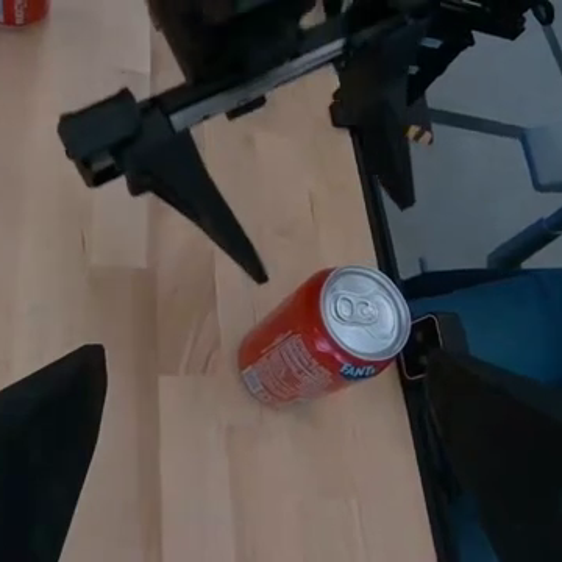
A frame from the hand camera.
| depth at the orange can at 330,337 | 0.261 m |
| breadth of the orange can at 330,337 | 0.059 m |
